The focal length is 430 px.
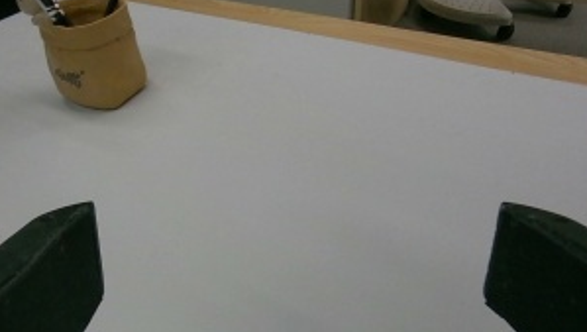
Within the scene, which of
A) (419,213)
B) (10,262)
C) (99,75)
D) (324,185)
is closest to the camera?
(10,262)

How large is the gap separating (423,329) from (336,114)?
190mm

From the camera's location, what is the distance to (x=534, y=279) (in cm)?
8.5

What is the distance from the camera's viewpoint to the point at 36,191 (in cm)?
29.1

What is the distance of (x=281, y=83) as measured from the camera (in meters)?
0.40

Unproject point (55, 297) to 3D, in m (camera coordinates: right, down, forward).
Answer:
(-0.040, 0.022, 0.067)

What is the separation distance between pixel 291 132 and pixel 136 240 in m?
0.14

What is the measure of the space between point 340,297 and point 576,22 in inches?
82.11

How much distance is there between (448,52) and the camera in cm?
46.8

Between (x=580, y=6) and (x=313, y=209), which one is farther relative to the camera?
(x=580, y=6)

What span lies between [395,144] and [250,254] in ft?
0.47

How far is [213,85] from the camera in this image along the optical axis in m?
0.40

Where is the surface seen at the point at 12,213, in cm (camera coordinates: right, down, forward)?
(-19.3, 3.2, 27.4)

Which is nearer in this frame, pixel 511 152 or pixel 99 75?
pixel 511 152

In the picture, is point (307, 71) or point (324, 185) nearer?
point (324, 185)

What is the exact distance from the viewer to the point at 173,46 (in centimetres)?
46.4

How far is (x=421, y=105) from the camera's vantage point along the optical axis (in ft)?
1.18

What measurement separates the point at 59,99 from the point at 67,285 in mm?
376

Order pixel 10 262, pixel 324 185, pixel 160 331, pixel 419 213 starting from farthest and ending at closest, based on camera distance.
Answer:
pixel 324 185
pixel 419 213
pixel 160 331
pixel 10 262

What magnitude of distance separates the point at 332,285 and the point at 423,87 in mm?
220

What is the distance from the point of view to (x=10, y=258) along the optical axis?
0.06 m

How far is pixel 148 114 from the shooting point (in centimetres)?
36.2

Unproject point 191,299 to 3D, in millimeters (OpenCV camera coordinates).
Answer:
(-55, 72, 222)
